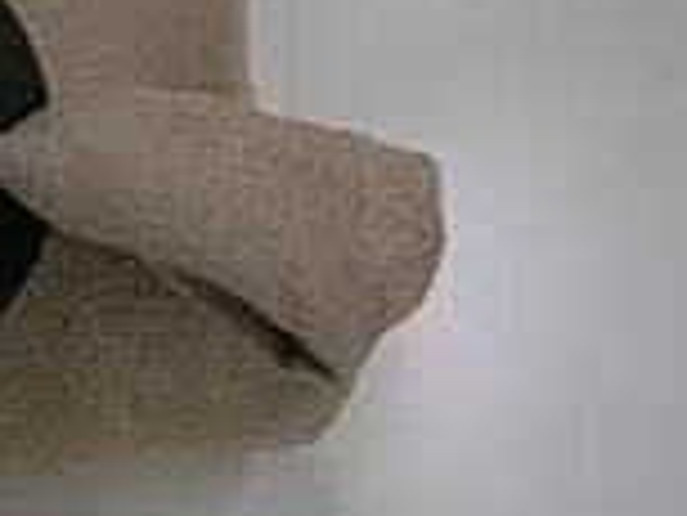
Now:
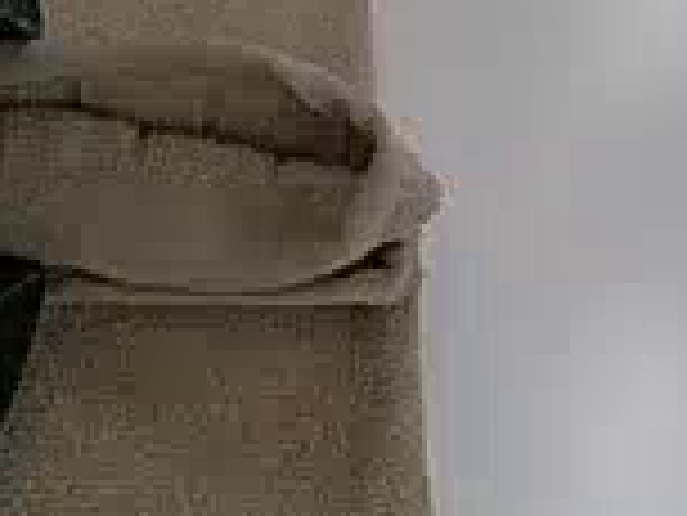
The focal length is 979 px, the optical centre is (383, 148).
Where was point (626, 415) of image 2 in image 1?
[431, 85]
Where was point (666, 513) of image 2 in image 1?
[469, 145]
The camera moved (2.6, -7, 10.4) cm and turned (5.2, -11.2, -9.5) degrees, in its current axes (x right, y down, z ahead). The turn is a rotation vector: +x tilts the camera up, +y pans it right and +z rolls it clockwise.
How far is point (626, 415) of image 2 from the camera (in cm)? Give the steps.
Match in image 1: (431, 85)
Lens distortion: small
Without the rotation = (431, 85) rotated by (-5.2, 11.2, 9.5) degrees = (629, 199)
Parallax in y = 199 - 415 = -216 px
Pixels from centre = 199 - 148 = 51 px
Depth = (focal length × move down - pixels from centre × move ahead) / parallax = (979 × (-7) - 51 × 10.4) / (-216) = (-6853 - 530.4) / (-216) = -7383.4 / (-216) = 34.2 cm
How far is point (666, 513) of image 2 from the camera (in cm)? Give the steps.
Match in image 1: (469, 145)
Lens distortion: small
Without the rotation = (469, 145) rotated by (-5.2, 11.2, 9.5) degrees = (660, 267)
Parallax in y = 267 - 513 = -246 px
Pixels from centre = 267 - 148 = 119 px
Depth = (focal length × move down - pixels from centre × move ahead) / parallax = (979 × (-7) - 119 × 10.4) / (-246) = (-6853 - 1237.6) / (-246) = -8090.6 / (-246) = 32.9 cm
